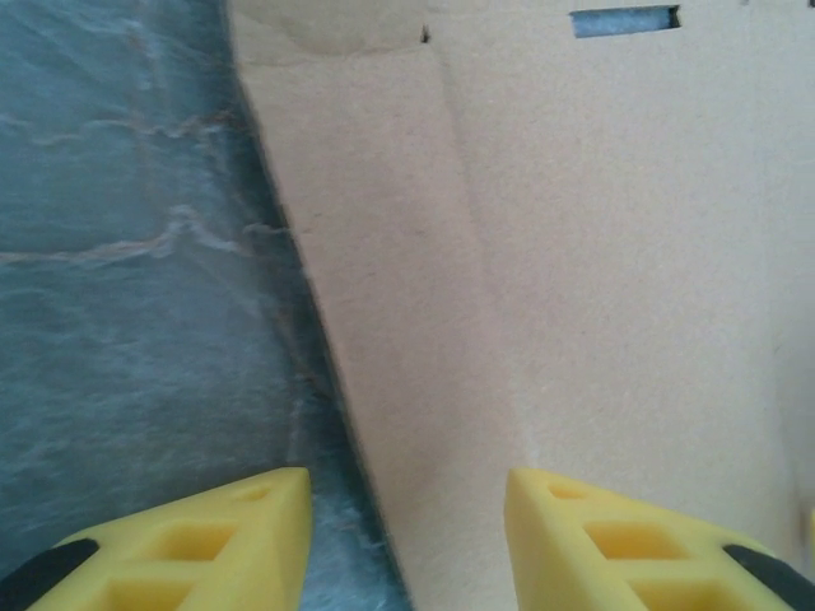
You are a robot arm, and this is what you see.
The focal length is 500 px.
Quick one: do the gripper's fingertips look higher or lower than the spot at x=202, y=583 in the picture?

higher

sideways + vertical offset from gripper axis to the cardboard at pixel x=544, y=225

0.035 meters to the right / 0.034 meters up

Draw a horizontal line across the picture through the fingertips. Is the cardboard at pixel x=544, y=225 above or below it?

above

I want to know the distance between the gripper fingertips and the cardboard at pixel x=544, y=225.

0.076 meters

